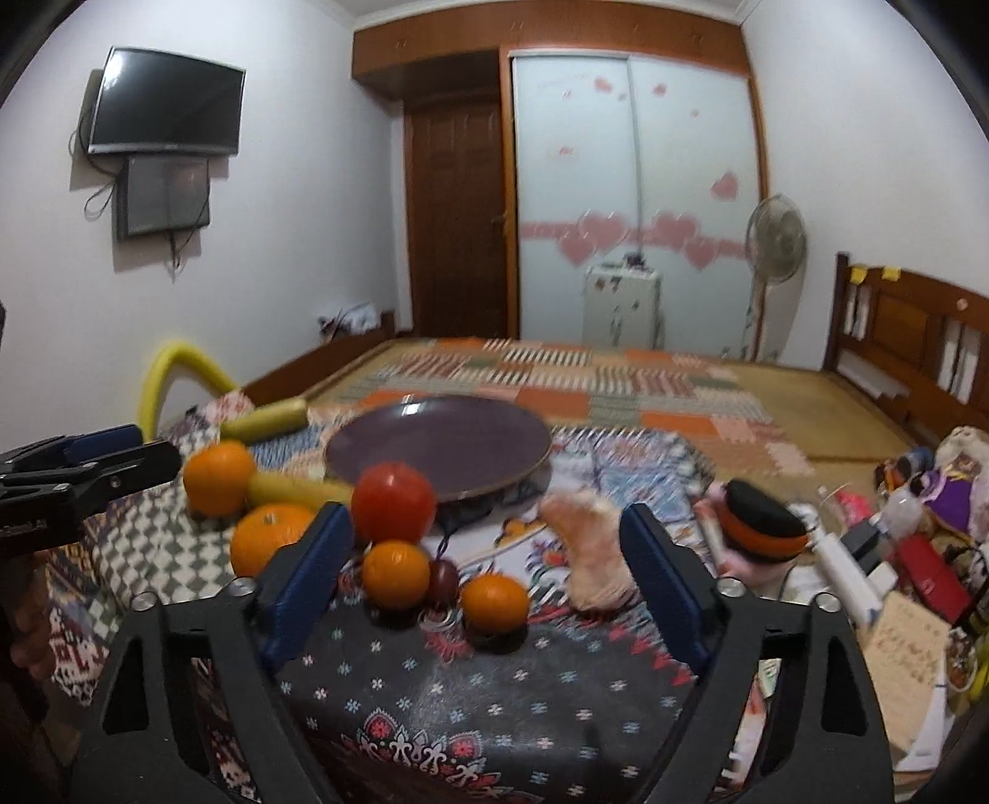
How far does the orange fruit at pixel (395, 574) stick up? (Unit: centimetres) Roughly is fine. 4
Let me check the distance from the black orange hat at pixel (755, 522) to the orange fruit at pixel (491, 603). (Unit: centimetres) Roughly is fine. 36
